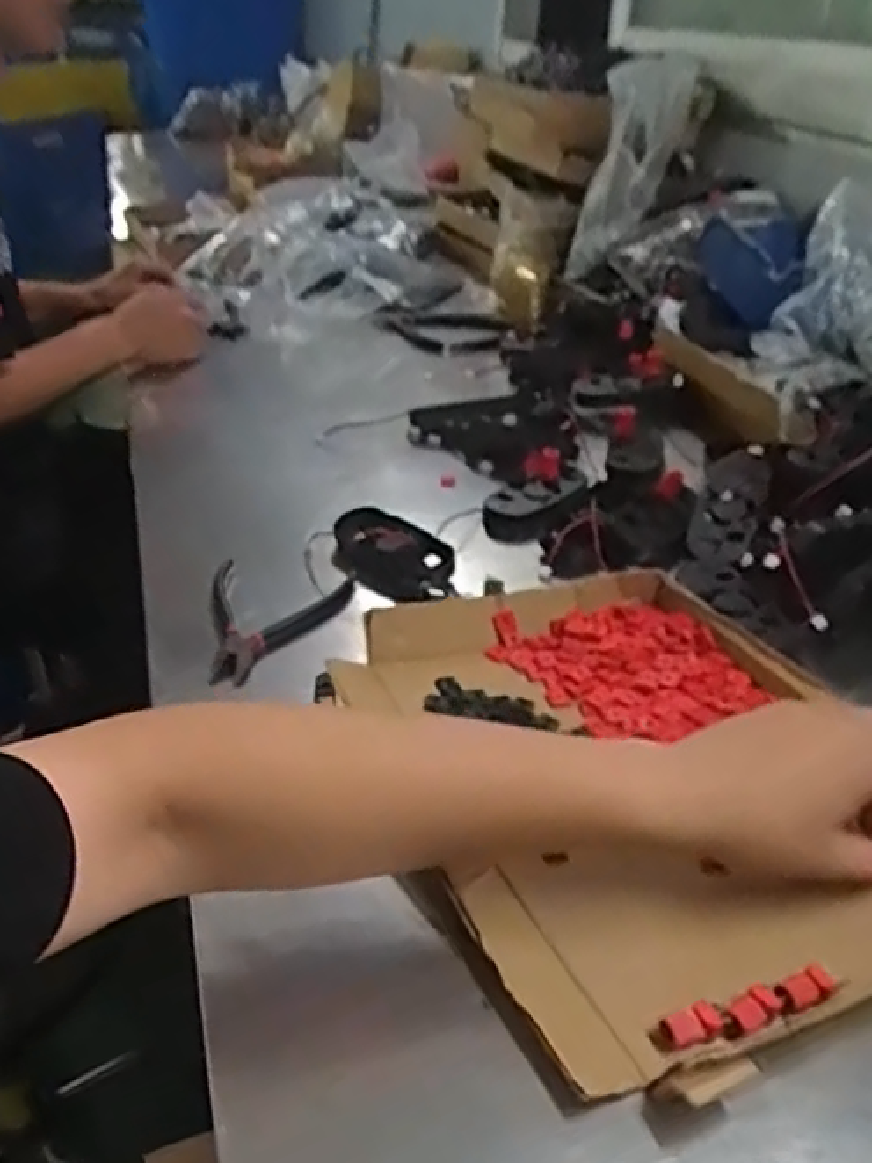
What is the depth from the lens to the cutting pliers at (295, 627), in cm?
70.9
